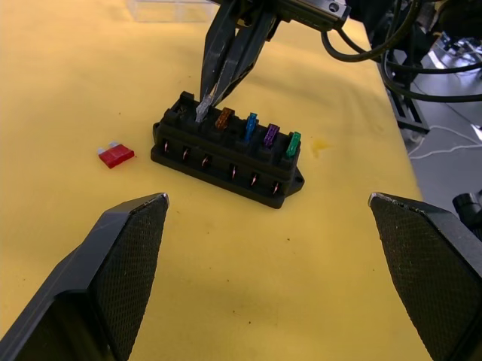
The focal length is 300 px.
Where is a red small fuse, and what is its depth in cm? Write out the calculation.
Location: (117, 153)
Edge pixels: (101, 160), (125, 147)
Apparent size = √((125 - 101)² + (160 - 147)²) = 27 px
Physical size ≈ 1.8 cm
Depth = focal length × physical size / apparent size = 300 × 1.8 / 27 = 20.0 cm
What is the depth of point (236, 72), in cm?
18.9
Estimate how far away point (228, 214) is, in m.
0.192
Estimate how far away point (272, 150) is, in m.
0.191
